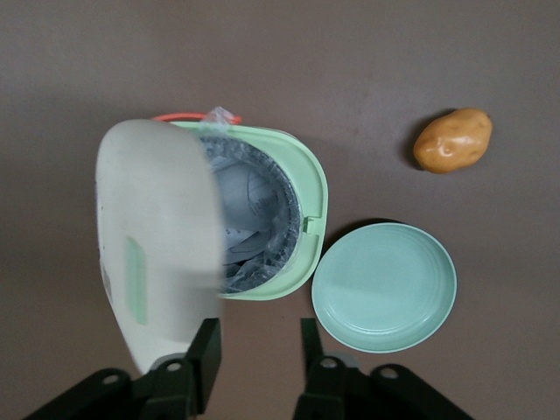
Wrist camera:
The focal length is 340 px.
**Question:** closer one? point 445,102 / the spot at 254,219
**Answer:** the spot at 254,219

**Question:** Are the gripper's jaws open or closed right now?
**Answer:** They are open

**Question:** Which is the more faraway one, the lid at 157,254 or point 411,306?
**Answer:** point 411,306

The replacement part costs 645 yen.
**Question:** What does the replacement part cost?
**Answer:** 645 yen

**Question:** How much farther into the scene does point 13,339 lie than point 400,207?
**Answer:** 7.5 cm

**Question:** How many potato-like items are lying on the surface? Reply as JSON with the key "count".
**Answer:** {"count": 1}

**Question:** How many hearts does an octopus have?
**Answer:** An octopus has three hearts.

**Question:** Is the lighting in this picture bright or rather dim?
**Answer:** The lighting is rather dim and soft.

